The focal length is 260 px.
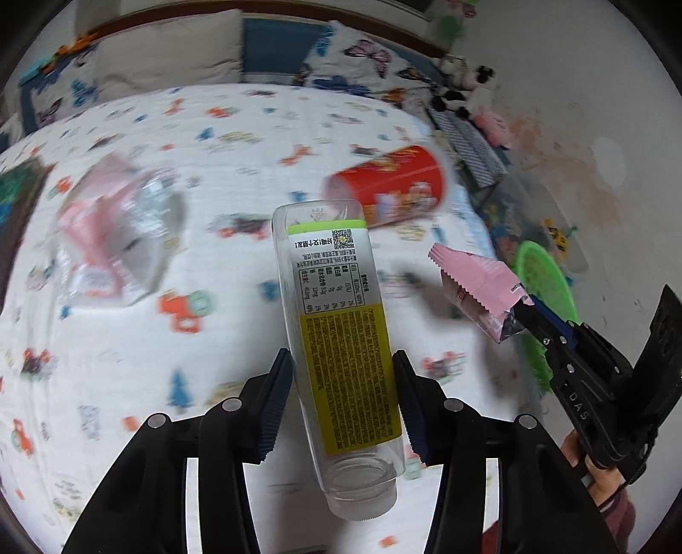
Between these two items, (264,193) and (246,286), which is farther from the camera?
(264,193)

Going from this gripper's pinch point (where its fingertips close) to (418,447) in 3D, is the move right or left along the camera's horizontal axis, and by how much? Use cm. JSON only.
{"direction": "right", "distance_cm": 2.5}

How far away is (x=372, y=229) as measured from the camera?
26.2cm

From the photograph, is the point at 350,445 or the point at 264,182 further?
the point at 264,182

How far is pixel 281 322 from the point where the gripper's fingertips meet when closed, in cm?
7.7

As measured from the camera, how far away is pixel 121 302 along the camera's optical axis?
0.489 feet

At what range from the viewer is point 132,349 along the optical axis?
0.475 ft

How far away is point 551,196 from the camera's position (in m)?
0.770

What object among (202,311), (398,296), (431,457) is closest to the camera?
(431,457)

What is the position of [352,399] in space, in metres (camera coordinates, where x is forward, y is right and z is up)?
(0.096, 0.005, -0.043)

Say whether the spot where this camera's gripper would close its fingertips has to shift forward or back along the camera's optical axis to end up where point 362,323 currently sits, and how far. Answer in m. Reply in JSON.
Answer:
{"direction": "back", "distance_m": 0.029}

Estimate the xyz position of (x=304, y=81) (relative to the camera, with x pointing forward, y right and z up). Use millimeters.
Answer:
(784, -141, 820)

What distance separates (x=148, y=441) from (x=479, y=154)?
47.10 inches

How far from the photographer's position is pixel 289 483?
0.144 metres

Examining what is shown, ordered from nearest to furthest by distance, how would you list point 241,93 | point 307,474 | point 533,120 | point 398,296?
point 307,474, point 398,296, point 241,93, point 533,120

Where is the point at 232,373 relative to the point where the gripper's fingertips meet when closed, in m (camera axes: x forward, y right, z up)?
(0.035, -0.075, -0.023)

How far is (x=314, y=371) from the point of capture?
0.315 ft

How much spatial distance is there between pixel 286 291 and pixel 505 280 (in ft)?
0.502

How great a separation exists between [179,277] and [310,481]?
182mm

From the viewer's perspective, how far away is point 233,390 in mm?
161

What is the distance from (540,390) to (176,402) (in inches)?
15.74

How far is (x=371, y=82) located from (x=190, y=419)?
1.171m

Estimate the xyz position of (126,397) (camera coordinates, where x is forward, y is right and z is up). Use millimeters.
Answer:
(129, -153, -77)

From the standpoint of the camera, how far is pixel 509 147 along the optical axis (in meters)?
0.900

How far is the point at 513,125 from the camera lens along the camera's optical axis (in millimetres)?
843

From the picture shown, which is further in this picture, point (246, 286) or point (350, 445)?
point (246, 286)

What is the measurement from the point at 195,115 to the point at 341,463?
40.6cm
